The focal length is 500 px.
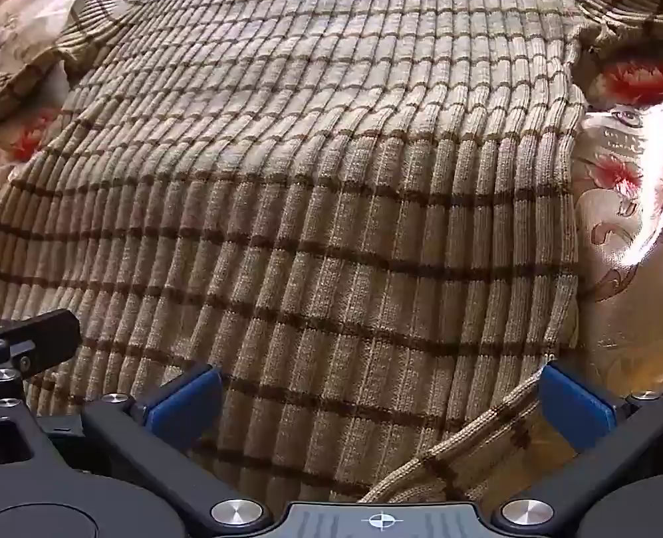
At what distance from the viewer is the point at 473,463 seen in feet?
0.479

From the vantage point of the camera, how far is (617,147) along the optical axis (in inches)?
6.79

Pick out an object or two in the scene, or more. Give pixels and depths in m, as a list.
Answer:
- hem (476, 446): 0.146 m

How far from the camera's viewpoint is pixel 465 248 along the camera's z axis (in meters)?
0.172

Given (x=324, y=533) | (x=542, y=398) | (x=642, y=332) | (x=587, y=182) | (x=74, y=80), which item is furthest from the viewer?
(x=74, y=80)

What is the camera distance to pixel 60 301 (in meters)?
0.229

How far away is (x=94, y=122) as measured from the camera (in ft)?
0.935

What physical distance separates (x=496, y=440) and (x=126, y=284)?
16.5 cm

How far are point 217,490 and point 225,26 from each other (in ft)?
1.058

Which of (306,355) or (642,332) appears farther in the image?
(306,355)

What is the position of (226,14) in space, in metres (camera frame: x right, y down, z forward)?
(-0.081, -0.183, 0.324)

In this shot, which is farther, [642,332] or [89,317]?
[89,317]

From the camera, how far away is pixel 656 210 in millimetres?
150

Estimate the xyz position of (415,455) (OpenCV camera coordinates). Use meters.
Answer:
(0.027, 0.062, 0.156)

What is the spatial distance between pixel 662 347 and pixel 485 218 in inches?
3.08

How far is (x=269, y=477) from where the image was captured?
0.165 metres

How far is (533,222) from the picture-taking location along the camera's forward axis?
0.532 ft

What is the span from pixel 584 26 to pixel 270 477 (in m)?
0.268
